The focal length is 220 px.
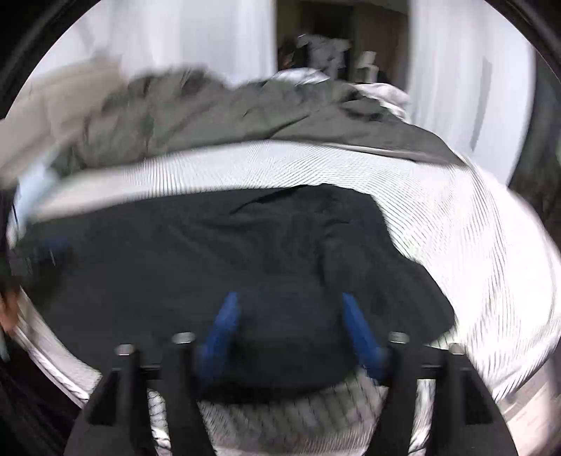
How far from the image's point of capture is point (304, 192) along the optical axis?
28.8 centimetres

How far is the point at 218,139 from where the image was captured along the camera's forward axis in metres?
0.636

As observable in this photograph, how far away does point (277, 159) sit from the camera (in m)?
0.511

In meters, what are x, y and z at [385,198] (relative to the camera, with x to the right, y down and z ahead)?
(0.180, -0.077, 0.355)

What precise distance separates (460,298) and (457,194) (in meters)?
0.335

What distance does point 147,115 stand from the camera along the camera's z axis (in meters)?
0.633

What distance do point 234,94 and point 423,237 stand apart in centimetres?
85.8

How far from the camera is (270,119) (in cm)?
65.8

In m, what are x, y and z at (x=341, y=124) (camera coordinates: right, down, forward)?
(0.176, -0.366, 0.592)

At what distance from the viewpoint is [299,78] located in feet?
3.692

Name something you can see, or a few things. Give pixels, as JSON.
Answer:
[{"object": "pants", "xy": [217, 253]}, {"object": "dark doorway", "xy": [327, 20]}]

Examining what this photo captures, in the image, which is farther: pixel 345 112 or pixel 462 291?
pixel 345 112

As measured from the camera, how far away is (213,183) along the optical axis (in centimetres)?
41.3

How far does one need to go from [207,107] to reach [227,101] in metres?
0.086

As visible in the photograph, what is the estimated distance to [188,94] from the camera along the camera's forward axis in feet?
2.388

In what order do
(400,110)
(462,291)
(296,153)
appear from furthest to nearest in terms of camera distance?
(400,110) → (296,153) → (462,291)

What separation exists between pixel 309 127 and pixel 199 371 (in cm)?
69.8

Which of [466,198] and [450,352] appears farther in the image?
[466,198]
